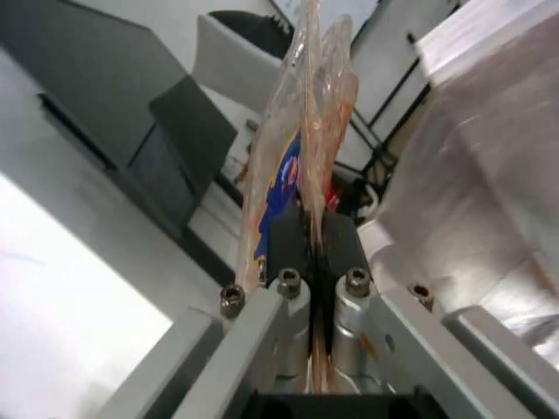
Q1. Depth reading at pixel <18, 152>? A rough figure will do.
A1. Approximately 67cm.

Q2. Which is closest to the camera between pixel <112, 94> and pixel <371, 114>?
A2. Looks like pixel <112, 94>.

Q3. What distance is pixel <42, 391> from the camera at? A rough figure will do.
A3. Estimated at 78cm.

Q4. Find the distance between pixel <63, 206> and the camera. A rough figure will do.
A4. Around 68cm.

